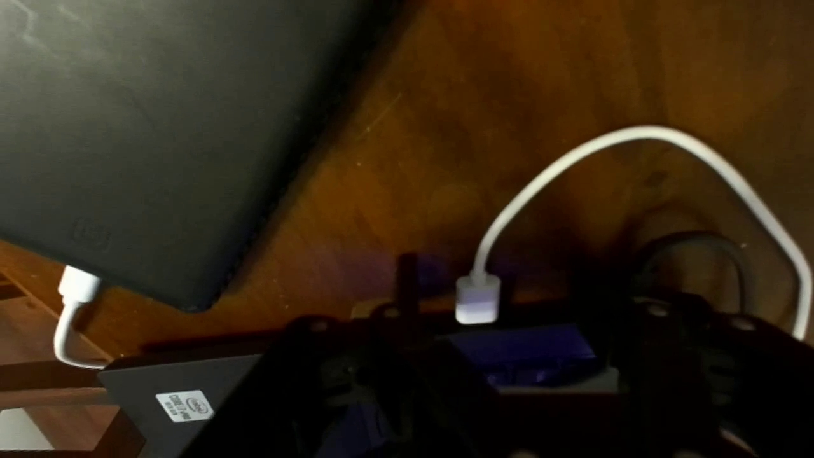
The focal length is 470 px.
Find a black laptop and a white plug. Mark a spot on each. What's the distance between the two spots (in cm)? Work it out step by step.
Black laptop: at (190, 368), depth ~ 16.8 cm
White plug: at (479, 299), depth ~ 15.6 cm
Difference across the image ~ 10.6 cm
Depth difference = 16.8 - 15.6 = 1.2 cm
Straight-line distance = sqrt(difference across the image**2 + depth difference**2) = sqrt(10.6**2 + 1.2**2) = 10.7 cm
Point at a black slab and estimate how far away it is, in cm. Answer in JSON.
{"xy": [140, 140], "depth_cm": 12.0}
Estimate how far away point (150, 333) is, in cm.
17.5
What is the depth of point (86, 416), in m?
0.674
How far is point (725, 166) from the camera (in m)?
0.134
